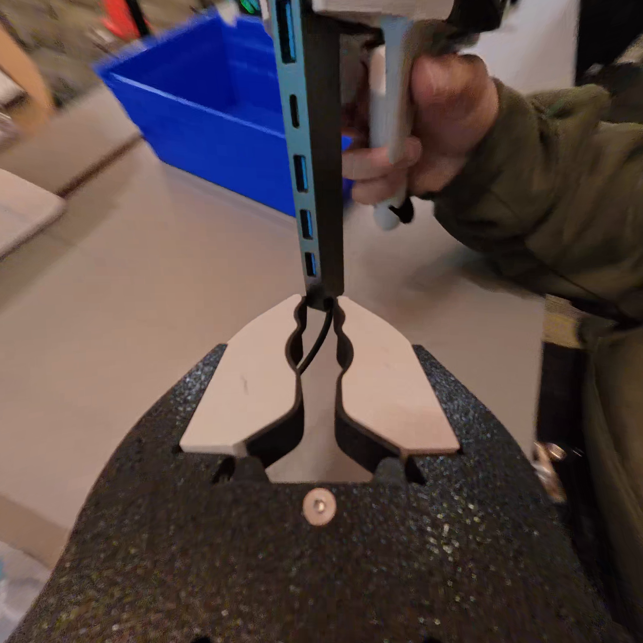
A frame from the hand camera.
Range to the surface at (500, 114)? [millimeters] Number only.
174
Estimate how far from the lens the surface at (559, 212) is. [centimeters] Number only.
22.6
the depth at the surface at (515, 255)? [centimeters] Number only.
26.5
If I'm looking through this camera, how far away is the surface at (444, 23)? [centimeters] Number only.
10.2
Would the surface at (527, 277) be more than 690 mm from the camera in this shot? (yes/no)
No.
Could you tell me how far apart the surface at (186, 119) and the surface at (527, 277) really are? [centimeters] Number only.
39.7
